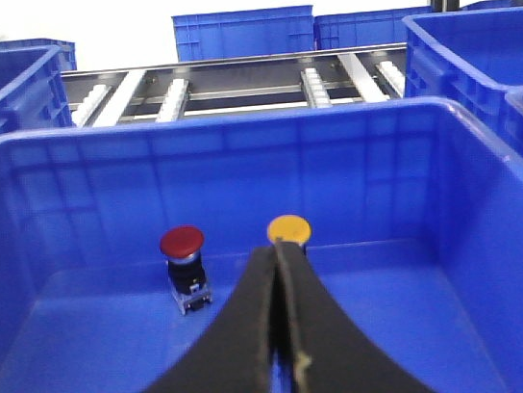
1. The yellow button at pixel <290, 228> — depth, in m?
About 0.406m.
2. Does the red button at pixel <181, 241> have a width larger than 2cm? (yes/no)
yes
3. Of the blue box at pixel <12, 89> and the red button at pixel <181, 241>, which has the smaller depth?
Closer: the red button
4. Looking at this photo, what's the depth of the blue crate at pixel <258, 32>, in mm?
The blue crate at pixel <258, 32> sits about 1329mm away.
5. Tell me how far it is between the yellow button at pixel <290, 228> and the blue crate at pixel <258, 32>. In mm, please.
Just about 1009mm.
